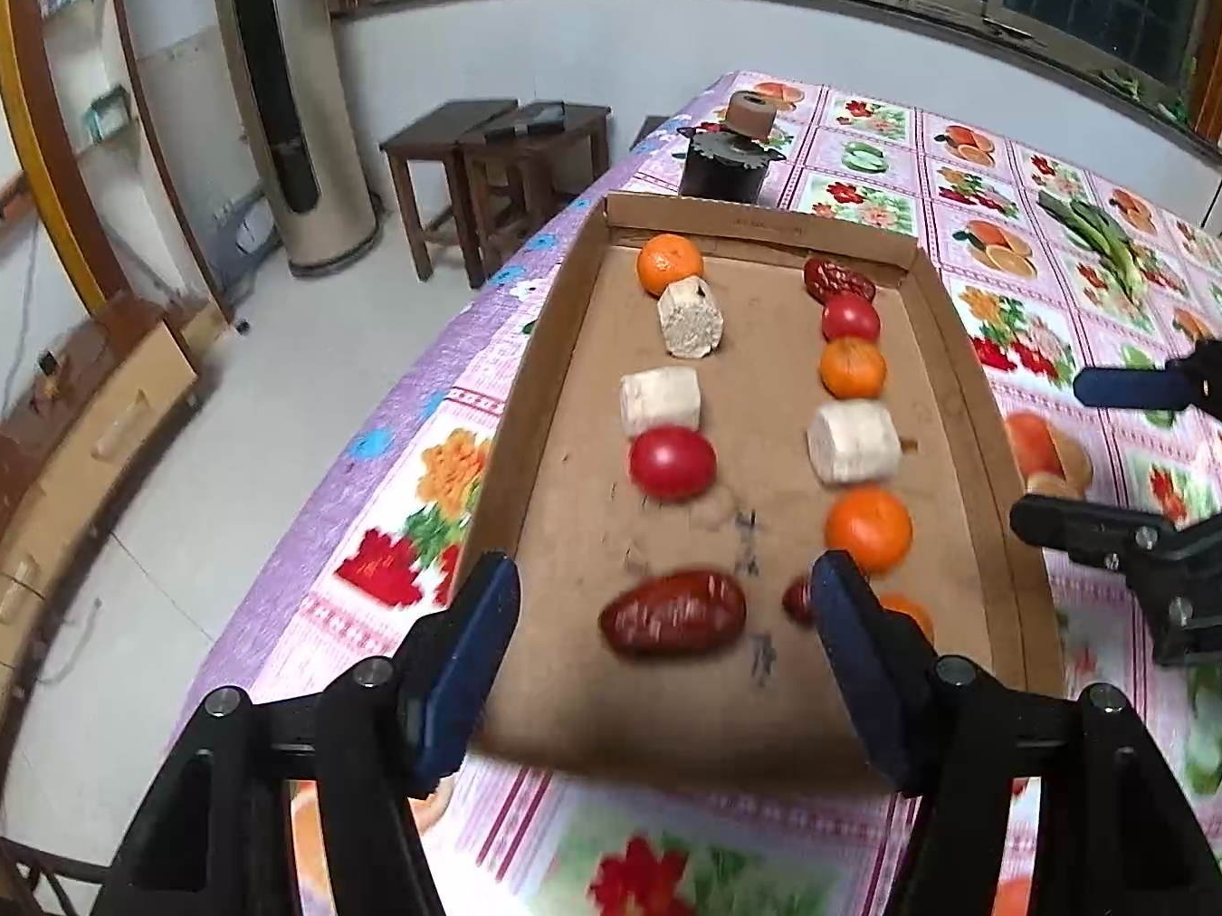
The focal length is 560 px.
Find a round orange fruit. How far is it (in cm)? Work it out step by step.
Pixel: (669, 257)
Endpoints: (638, 275), (695, 247)
Span in the image = sqrt((695 - 638)^2 + (275 - 247)^2) = 64 px
Real span ≈ 3.5 cm
Depth = focal length * real span / span in the image = 560 * 3.5 / 64 = 30.6 cm
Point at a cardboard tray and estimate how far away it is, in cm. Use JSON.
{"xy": [724, 719], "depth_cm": 16.7}
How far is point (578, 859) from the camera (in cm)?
13.4
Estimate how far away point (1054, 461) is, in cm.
25.2
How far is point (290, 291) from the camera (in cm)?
157.4
